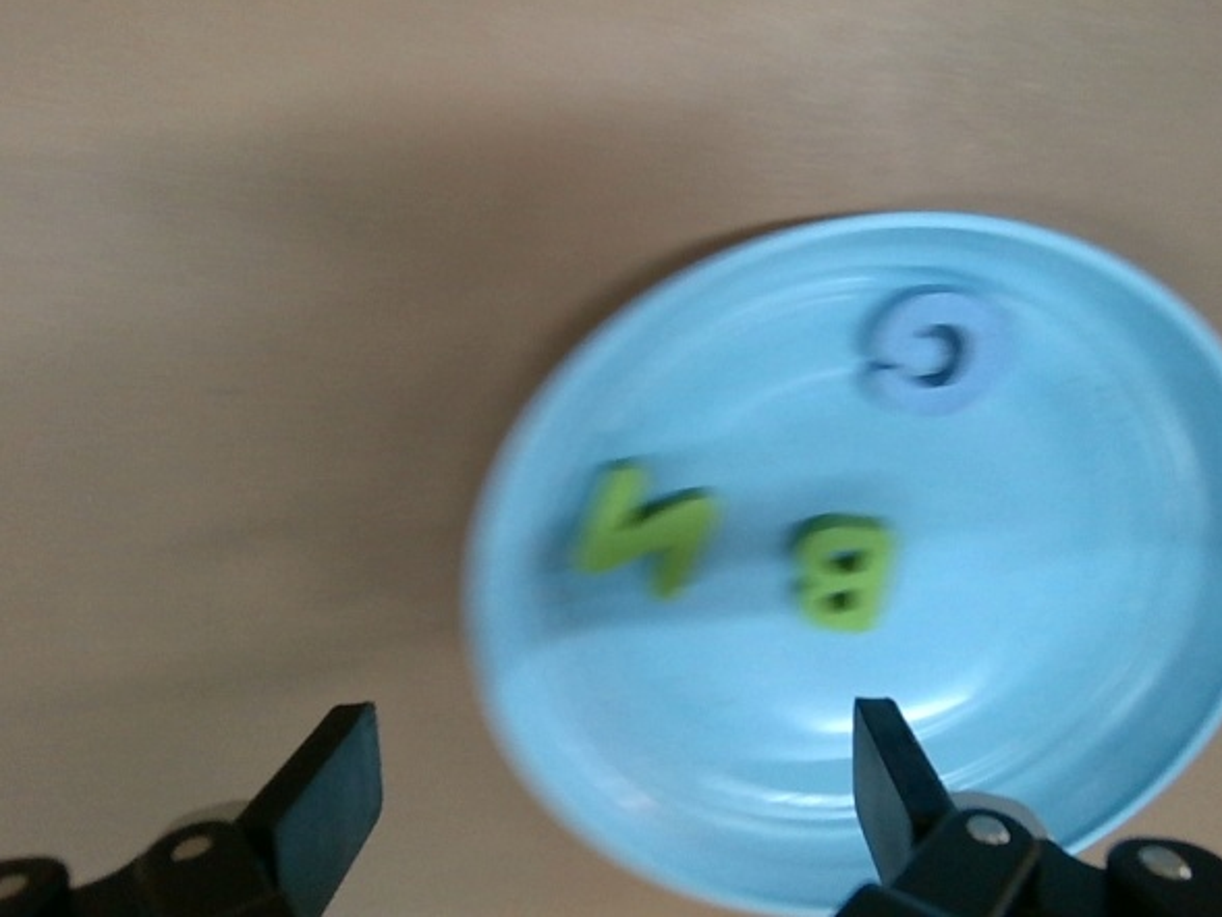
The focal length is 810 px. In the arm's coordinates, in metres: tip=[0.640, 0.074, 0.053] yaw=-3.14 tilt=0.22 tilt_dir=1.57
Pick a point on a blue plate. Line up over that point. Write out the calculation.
Blue plate: pixel (969, 386)
Going straight down, the gripper lands at: (625, 583)
Gap right in the image ≈ 0.085 m
Gap up in the image ≈ 0.054 m
Image right, in the arm's axes = (cos(yaw), sin(yaw)) = (cos(-3.14), sin(-3.14)) = (-1.000, -0.002)
Image up, in the arm's axes = (-sin(yaw), cos(yaw)) = (0.002, -1.000)
Move = gap right × image right + gap up × image up = 0.085 × (-1.000, -0.002) + 0.054 × (0.002, -1.000) = (-0.085, -0.054) m
Target = tip + move = (0.640, 0.074) + (-0.085, -0.054) = (0.555, 0.020) m
Length of the move = √((-0.085)² + (-0.054)²) = 0.101 m
Lined up before moving (within 0.02 m)? 0.101 ≥ 0.02, so no
